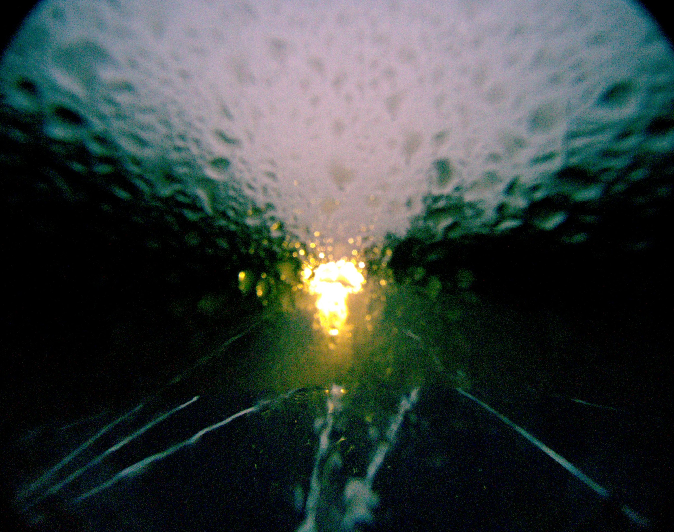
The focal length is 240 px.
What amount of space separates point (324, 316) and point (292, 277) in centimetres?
3149

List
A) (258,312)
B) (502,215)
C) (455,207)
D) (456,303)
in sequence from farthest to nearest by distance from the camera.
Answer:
1. (455,207)
2. (502,215)
3. (456,303)
4. (258,312)

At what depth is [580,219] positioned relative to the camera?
1174 cm

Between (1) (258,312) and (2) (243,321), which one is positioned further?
(1) (258,312)

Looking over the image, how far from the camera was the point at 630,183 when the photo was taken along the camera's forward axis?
9060mm

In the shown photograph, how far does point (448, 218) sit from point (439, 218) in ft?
3.48

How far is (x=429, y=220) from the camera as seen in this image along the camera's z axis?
1191 inches

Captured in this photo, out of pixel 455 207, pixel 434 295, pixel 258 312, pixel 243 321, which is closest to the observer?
pixel 243 321

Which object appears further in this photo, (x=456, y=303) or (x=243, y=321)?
(x=456, y=303)

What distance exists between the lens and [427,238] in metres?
29.8

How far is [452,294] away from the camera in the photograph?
12.5m

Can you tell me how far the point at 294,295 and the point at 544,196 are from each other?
14.4 meters

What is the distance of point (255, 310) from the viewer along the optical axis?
359 inches

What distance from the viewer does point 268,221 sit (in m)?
62.3

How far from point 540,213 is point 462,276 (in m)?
6.30

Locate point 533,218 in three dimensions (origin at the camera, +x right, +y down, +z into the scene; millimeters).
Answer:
(10119, -2612, 12285)

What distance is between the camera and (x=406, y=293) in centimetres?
1373

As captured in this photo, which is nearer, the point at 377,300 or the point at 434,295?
the point at 377,300

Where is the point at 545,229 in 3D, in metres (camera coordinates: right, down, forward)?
(10.87, -2.04, 12.43)

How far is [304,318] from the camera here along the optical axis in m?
7.77

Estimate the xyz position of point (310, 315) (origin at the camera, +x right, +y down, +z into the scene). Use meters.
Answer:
(-0.95, 1.59, 7.98)

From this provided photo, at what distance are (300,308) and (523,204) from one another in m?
12.7

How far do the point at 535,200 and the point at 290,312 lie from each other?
13766 mm
